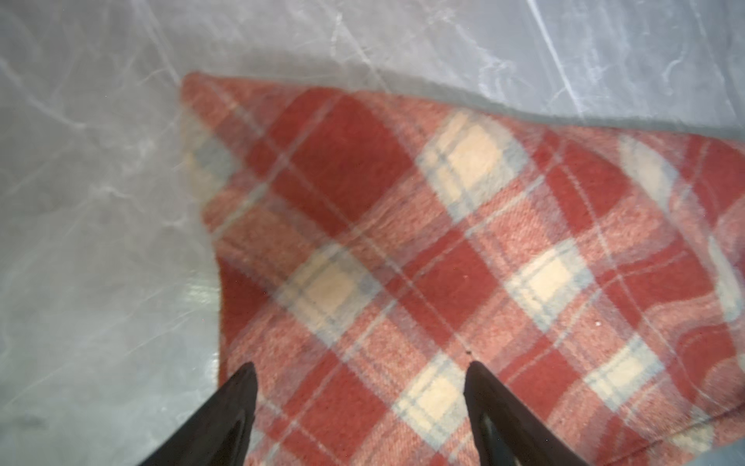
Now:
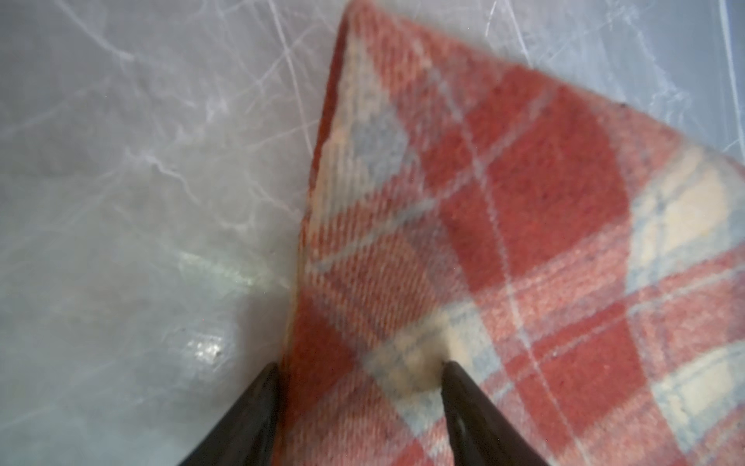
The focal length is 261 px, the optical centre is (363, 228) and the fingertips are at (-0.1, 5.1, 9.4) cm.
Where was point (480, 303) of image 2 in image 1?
[344, 243]
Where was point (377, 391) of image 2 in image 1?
[291, 316]
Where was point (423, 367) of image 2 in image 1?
[317, 293]
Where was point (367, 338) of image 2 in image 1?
[272, 279]
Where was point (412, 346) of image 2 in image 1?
[307, 280]
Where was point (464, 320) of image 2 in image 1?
[339, 257]
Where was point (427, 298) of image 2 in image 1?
[304, 246]
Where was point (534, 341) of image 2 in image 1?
[403, 265]
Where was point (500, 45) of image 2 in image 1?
[345, 60]
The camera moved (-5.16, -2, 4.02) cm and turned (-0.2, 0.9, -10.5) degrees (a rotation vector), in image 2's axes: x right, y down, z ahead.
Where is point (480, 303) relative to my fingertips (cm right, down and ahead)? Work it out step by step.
In image 1: (344, 243)
Lens distortion: small
With the camera's turn undone = (344, 243) rotated by (0.2, -0.9, 10.5) degrees = (338, 238)
Parallax in x = 338 - 480 = -142 px
Pixels from centre = 338 - 363 = -25 px
Depth = (focal length × move right - pixels from centre × move ahead) / parallax = (261 × (-5.16) - (-25) × 4.02) / (-142) = (-1346.76 - (-100.5)) / (-142) = -1246.26 / (-142) = 8.8 cm
Right of the camera = (x - centre x) × depth / focal length = (480 - 363) × 8.8 / 261 = 3.9 cm
Down from the camera = (y - centre y) × depth / focal length = (303 - 228) × 8.8 / 261 = 2.5 cm
From the fingertips = (right, down, depth) - fingertips = (3.9, 2.5, 8.8) - (-0.1, 5.1, 9.4) = (4.0, -2.6, -0.6) cm
Would the fingertips close on that exact spot? no
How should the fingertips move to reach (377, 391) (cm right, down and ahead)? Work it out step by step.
In image 1: (291, 316)
Lens distortion: small
With the camera's turn undone = (291, 316) rotated by (0.2, -0.9, 10.5) degrees = (272, 300)
Parallax in x = 272 - 377 = -105 px
Pixels from centre = 272 - 363 = -91 px
Depth = (focal length × move right - pixels from centre × move ahead) / parallax = (261 × (-5.16) - (-91) × 4.02) / (-105) = (-1346.76 - (-365.82)) / (-105) = -980.94 / (-105) = 9.3 cm
Right of the camera ≈ 0.5 cm
Down from the camera ≈ 5.5 cm
From the fingertips = (right, down, depth) - fingertips = (0.5, 5.5, 9.3) - (-0.1, 5.1, 9.4) = (0.6, 0.4, -0.1) cm
Would the fingertips close on that exact spot? yes
